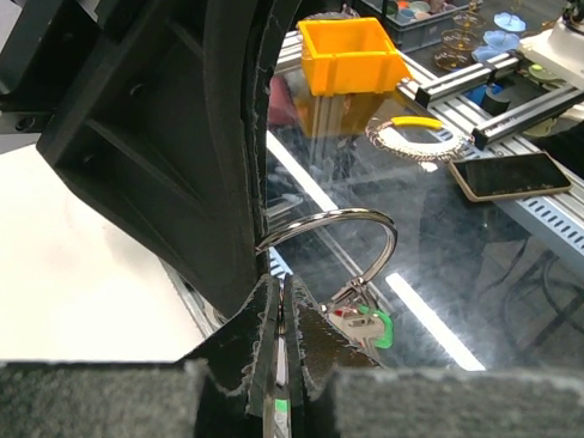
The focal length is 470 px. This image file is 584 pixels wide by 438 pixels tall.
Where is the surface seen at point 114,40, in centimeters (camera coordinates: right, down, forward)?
(-5.0, -5.0, 13.0)

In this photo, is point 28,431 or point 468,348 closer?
point 28,431

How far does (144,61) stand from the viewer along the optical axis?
0.139 meters

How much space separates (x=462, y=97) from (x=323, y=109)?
24.7 centimetres

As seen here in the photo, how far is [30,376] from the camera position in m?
0.034

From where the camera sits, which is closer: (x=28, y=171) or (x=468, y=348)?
(x=468, y=348)

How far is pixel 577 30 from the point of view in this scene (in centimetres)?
77.0

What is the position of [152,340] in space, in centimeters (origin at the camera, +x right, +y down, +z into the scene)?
(-14.8, 12.9, 49.3)

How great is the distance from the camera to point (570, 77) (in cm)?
79.1

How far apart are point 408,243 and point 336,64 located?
12.91 inches

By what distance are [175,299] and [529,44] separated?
29.59 inches

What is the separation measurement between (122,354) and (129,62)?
1.354ft

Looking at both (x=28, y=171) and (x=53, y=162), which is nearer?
(x=53, y=162)

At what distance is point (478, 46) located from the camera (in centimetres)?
236.1

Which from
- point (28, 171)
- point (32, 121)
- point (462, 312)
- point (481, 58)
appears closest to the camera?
point (32, 121)

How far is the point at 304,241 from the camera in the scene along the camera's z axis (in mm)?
593

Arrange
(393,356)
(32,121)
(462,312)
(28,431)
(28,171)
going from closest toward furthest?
(28,431) < (32,121) < (393,356) < (462,312) < (28,171)

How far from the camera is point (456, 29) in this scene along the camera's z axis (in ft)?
8.043

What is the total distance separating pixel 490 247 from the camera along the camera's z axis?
0.603 meters

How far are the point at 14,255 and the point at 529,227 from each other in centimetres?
65.6

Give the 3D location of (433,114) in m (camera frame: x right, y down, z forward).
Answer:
(0.234, -0.173, 0.782)

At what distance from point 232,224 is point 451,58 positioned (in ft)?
8.064

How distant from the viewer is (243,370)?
7.5 centimetres
